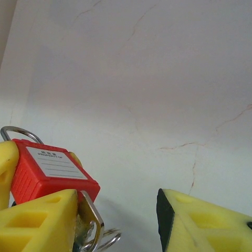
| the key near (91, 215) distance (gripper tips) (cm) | 1.4 |
